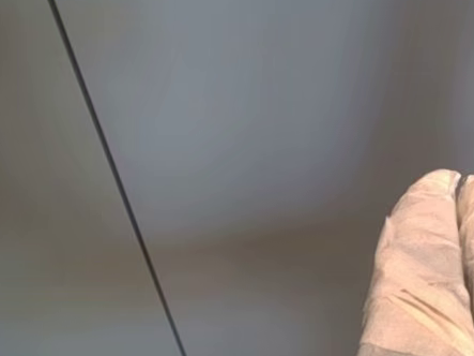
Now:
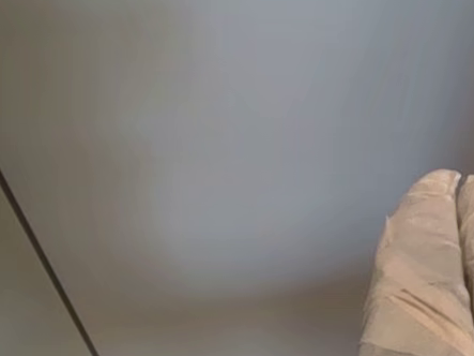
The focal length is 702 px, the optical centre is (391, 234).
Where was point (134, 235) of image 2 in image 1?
[174, 113]
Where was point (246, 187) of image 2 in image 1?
[265, 74]
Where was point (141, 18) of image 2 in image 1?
out of view
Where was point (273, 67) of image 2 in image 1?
out of view
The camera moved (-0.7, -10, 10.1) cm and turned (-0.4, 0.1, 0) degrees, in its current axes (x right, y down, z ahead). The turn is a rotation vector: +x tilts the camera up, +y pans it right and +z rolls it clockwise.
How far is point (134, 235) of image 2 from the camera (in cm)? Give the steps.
Match in image 1: (174, 113)
Lens distortion: small
With the camera's turn undone = (174, 113) rotated by (0.4, -0.1, 0) degrees = (172, 108)
Disparity in y = 108 - 235 = -127 px
Pixels from centre = 108 - 234 = -126 px
Depth = (focal length * move down - pixels from centre * move ahead) / disparity = (702 * (-10) - (-126) * 10.1) / (-127) = (-7020 - (-1272.6)) / (-127) = -5747.4 / (-127) = 45.3 cm
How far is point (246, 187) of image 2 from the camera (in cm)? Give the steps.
Match in image 1: (265, 74)
Lens distortion: small
With the camera's turn undone = (265, 74) rotated by (0.4, -0.1, 0) degrees = (264, 69)
Disparity in y = 69 - 187 = -118 px
Pixels from centre = 69 - 234 = -165 px
Depth = (focal length * move down - pixels from centre * move ahead) / disparity = (702 * (-10) - (-165) * 10.1) / (-118) = (-7020 - (-1666.5)) / (-118) = -5353.5 / (-118) = 45.4 cm
